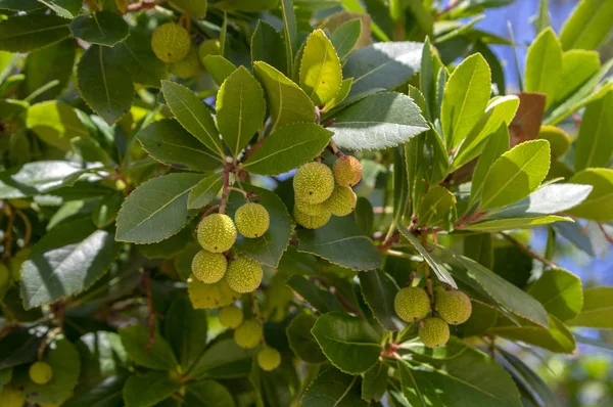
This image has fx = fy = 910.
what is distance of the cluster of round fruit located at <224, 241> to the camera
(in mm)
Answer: Its depth is about 428 mm.
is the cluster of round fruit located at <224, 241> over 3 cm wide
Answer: yes
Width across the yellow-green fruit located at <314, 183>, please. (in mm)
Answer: roughly 20 mm
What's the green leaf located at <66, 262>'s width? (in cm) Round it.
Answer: The green leaf located at <66, 262>: about 4 cm.
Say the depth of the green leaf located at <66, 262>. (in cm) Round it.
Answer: Approximately 52 cm.
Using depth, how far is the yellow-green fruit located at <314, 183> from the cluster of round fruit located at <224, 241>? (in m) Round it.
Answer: Best guess: 0.05 m.
